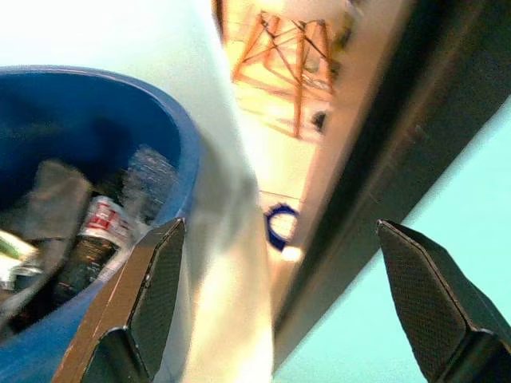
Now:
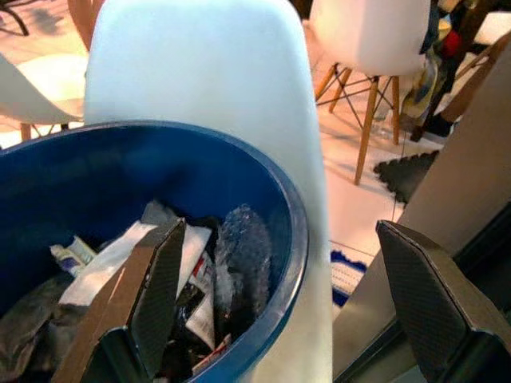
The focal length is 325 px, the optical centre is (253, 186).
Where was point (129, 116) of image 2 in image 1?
[11, 67]
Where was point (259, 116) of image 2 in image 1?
[161, 56]
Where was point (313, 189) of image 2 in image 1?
[231, 130]
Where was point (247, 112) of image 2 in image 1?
[148, 53]
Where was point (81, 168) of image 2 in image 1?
out of view
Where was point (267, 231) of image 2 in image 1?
[175, 172]
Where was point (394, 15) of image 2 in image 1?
out of view
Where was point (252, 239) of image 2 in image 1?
[162, 183]
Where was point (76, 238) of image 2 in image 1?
out of view
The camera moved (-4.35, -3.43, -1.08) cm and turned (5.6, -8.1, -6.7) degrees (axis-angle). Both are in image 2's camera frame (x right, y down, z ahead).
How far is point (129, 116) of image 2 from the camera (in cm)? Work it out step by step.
In image 1: (11, 67)
Lens distortion: small
With the camera's turn undone = (11, 67) rotated by (-5.6, 8.1, 6.7) degrees = (94, 88)
Disparity in x = 94 - 129 = -35 px
Pixels from centre = 94 - 253 = -159 px
Depth = (focal length · move right - pixels from centre · move ahead) / disparity = (325 · (-4.35) - (-159) · (-1.08)) / (-35) = (-1413.75 - 171.72) / (-35) = -1585.47 / (-35) = 45.3 cm
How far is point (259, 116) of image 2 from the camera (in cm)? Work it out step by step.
In image 1: (161, 56)
Lens distortion: small
With the camera's turn undone = (161, 56) rotated by (-5.6, 8.1, 6.7) degrees = (224, 88)
Disparity in x = 224 - 259 = -35 px
Pixels from centre = 224 - 253 = -29 px
Depth = (focal length · move right - pixels from centre · move ahead) / disparity = (325 · (-4.35) - (-29) · (-1.08)) / (-35) = (-1413.75 - 31.32) / (-35) = -1445.07 / (-35) = 41.3 cm
